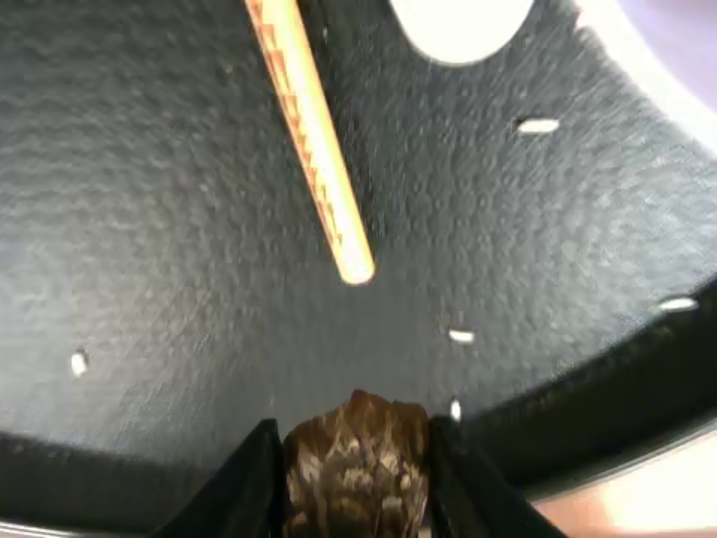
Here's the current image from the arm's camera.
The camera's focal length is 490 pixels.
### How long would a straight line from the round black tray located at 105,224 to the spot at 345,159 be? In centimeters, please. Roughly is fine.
6 cm

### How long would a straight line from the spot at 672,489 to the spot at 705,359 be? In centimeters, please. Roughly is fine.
8 cm

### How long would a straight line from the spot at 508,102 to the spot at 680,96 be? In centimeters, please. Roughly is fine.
3 cm

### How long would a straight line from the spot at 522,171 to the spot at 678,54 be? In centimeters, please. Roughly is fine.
3 cm

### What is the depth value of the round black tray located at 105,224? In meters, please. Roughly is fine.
0.11 m

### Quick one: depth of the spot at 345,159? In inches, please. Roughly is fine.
4 in

